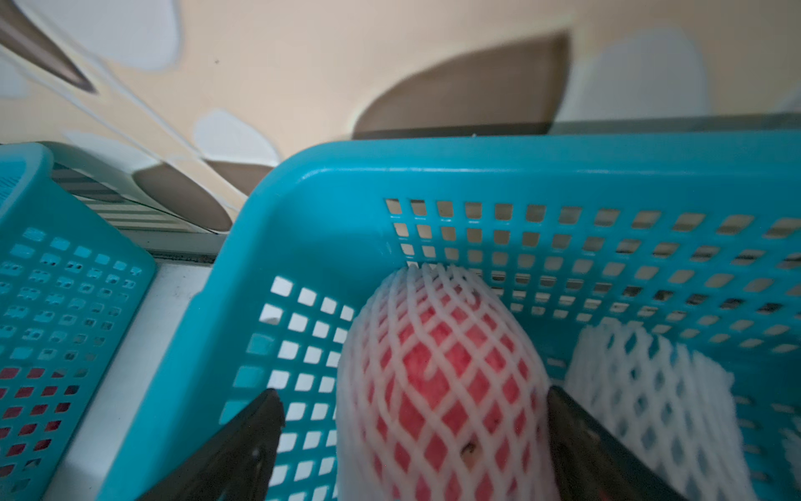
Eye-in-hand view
Prompt: I want to know the distance between the gripper fingertips and the netted apple at <432, 368>. No need to be exact.
Response: 2 centimetres

